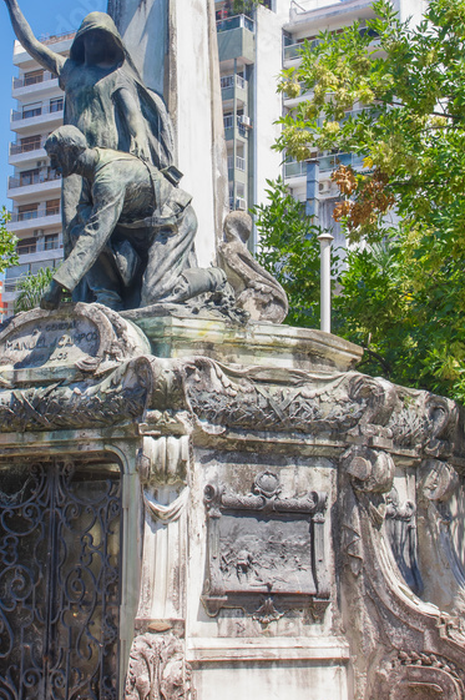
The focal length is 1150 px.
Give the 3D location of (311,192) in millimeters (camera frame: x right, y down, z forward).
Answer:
(1655, -3302, 24160)

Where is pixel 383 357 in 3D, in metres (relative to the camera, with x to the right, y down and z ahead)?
(1.76, 0.08, 13.64)

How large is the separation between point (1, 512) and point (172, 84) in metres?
3.89

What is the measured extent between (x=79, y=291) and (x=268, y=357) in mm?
1864

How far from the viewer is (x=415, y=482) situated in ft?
30.8

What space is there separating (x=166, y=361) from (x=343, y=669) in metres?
2.52

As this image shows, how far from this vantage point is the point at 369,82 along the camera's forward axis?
1694 cm

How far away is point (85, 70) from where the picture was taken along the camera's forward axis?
31.4 feet

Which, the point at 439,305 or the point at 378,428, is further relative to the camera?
the point at 439,305

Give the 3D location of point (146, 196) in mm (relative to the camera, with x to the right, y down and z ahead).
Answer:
(-686, -1223, 9130)

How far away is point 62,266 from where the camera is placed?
8.59 meters

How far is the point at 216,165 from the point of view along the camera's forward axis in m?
10.3

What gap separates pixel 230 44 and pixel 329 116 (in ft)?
105

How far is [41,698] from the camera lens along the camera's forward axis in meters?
8.10

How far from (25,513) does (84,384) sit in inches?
46.3

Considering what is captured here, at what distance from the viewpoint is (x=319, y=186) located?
47225 mm

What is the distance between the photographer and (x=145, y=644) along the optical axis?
23.4 ft

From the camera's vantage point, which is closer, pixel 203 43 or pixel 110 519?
pixel 110 519

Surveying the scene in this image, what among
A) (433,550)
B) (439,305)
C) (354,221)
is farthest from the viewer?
(354,221)

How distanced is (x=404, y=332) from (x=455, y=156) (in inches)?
97.2

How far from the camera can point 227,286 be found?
9049 mm

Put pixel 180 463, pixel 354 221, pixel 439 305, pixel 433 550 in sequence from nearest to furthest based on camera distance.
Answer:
pixel 180 463 < pixel 433 550 < pixel 439 305 < pixel 354 221

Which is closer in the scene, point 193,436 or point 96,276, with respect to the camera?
point 193,436
